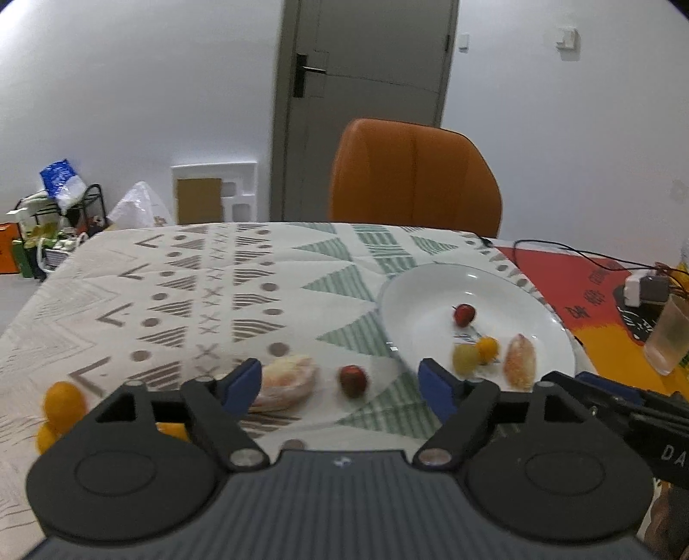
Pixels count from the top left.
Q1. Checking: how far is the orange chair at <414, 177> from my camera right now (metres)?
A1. The camera is 0.760m from the orange chair at <414, 177>.

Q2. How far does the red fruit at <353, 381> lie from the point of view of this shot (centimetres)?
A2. Looks like 23.8cm.

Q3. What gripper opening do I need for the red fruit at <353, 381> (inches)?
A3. Around 0.8in, I'd say.

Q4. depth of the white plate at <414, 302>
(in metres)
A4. About 0.324m.

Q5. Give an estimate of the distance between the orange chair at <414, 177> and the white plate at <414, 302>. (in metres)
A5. About 0.536m, straight-line.

